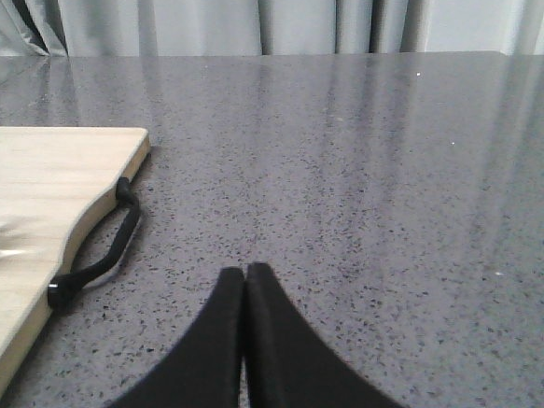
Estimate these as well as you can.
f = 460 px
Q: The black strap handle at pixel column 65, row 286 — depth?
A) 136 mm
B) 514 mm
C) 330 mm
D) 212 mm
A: D
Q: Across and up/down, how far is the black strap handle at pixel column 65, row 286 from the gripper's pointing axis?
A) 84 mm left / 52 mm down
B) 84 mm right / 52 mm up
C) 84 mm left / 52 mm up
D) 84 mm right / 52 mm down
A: A
